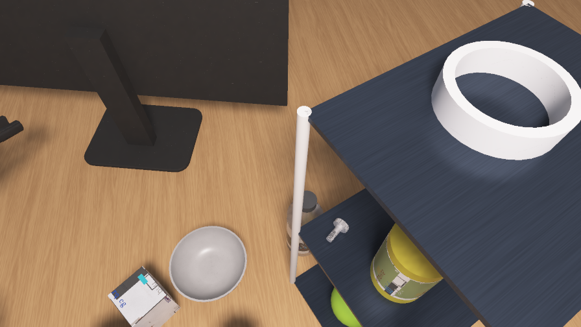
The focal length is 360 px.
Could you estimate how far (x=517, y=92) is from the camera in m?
0.28

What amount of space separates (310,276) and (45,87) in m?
0.60

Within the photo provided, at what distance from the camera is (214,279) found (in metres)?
0.62

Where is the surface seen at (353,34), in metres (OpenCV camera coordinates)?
(0.173, -0.353, 0.996)

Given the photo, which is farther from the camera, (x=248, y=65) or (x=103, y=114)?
(x=103, y=114)

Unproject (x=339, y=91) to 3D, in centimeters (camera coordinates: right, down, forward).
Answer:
(11.8, -17.3, 87.6)

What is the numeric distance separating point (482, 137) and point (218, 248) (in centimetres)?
51.3

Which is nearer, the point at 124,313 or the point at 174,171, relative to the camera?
the point at 124,313

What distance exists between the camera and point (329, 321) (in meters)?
0.59

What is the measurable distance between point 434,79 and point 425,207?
0.12 metres

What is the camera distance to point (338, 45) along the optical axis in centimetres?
97.1

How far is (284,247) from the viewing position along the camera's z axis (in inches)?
25.95

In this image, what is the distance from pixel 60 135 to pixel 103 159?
13.4cm

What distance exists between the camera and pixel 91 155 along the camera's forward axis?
0.75 m

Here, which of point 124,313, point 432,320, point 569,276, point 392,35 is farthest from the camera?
point 392,35

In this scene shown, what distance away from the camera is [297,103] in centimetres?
85.3

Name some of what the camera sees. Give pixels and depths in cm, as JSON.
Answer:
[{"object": "bowl", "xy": [207, 264], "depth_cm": 63.6}, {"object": "monitor", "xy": [148, 64], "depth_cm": 61.1}, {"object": "bolt", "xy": [338, 229], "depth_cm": 43.0}]

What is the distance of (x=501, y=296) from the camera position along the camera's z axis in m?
0.19
